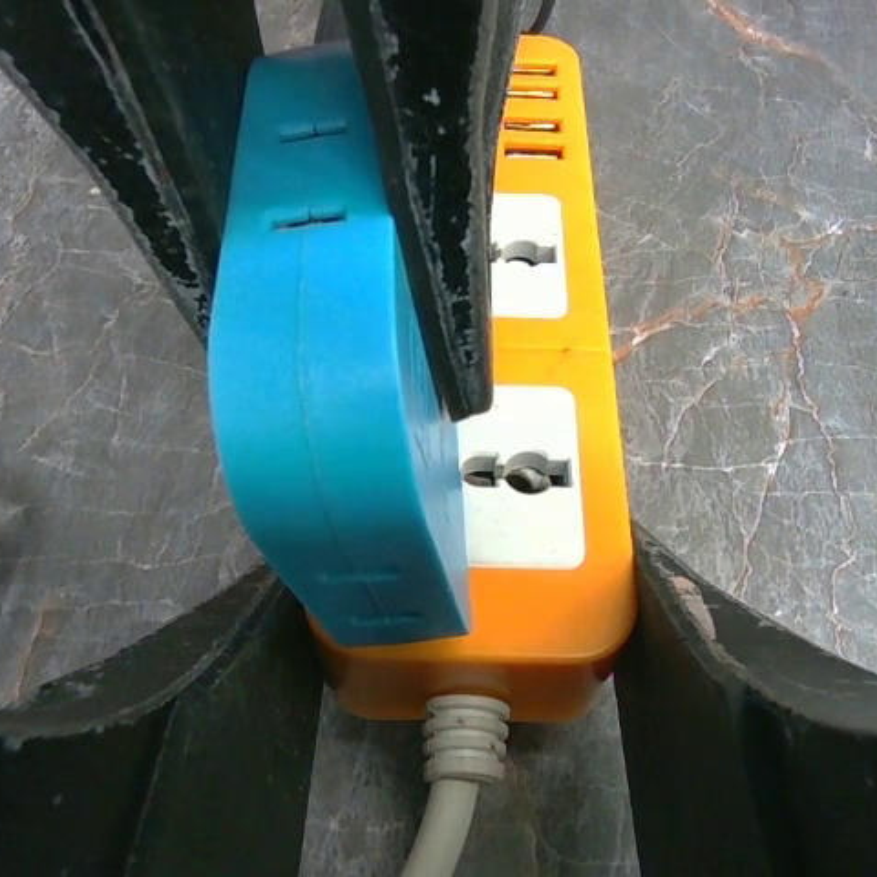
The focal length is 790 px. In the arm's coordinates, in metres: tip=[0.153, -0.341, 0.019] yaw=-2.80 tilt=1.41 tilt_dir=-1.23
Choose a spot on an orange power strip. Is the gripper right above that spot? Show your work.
Orange power strip: at (554, 612)
Where the gripper would land: (471, 539)
Error right in the image: about 0.012 m
Error up in the image: about -0.022 m
Image right, in the arm's axes = (cos(yaw), sin(yaw)) = (cos(-2.80), sin(-2.80)) = (-0.942, -0.335)
Image up, in the arm's axes = (-sin(yaw), cos(yaw)) = (0.335, -0.942)
Move = error right * image right + error up * image up = 0.012 * (-0.942, -0.335) + (-0.022) * (0.335, -0.942) = (-0.019, 0.017) m
Target = tip + move = (0.153, -0.341) + (-0.019, 0.017) = (0.134, -0.324) m
Distance to move = sqrt((-0.019)^2 + 0.017^2) = 0.025 m
Lined up (within 0.02 m)? 0.025 >= 0.02, so no
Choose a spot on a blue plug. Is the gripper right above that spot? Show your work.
Blue plug: at (326, 402)
Where the gripper would land: (471, 539)
Error right in the image: about -0.012 m
Error up in the image: about -0.023 m (measured in the arm's xy plane; from this camera angle, the point appears above the landing spot)
Image right, in the arm's axes = (cos(yaw), sin(yaw)) = (cos(-2.80), sin(-2.80)) = (-0.942, -0.335)
Image up, in the arm's axes = (-sin(yaw), cos(yaw)) = (0.335, -0.942)
Move = error right * image right + error up * image up = -0.012 * (-0.942, -0.335) + (-0.023) * (0.335, -0.942) = (0.004, 0.026) m
Target = tip + move = (0.153, -0.341) + (0.004, 0.026) = (0.157, -0.315) m
Distance to move = sqrt(0.004^2 + 0.026^2) = 0.026 m
Lined up (within 0.02 m)? 0.026 >= 0.02, so no
